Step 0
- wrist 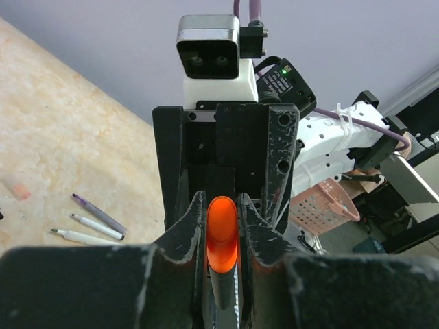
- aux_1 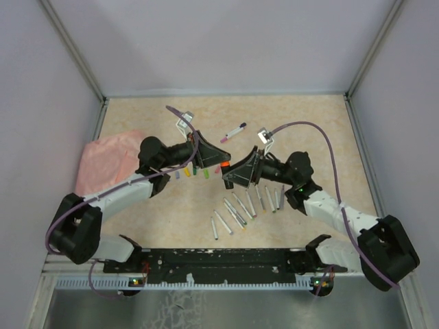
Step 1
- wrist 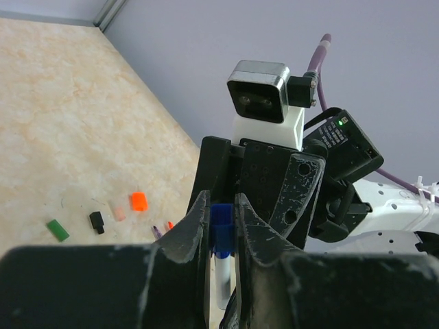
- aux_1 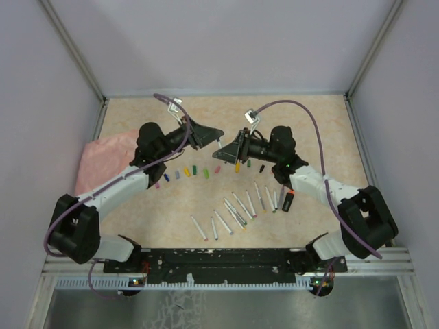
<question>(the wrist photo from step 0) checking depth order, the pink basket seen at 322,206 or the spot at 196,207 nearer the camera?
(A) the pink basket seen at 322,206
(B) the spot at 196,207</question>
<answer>B</answer>
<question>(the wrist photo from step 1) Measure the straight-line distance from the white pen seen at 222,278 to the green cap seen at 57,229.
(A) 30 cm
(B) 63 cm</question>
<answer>A</answer>
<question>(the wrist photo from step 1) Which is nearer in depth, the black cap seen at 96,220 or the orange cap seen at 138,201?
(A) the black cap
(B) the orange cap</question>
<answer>A</answer>
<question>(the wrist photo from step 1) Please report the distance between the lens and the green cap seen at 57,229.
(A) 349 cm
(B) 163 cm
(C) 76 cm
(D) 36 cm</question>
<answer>D</answer>
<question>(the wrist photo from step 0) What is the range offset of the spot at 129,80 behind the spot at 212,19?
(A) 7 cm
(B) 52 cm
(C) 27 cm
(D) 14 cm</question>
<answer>B</answer>
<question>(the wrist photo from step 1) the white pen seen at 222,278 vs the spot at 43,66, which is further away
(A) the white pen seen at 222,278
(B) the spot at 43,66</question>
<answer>B</answer>
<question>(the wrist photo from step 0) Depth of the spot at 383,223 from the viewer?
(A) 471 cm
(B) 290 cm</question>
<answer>A</answer>
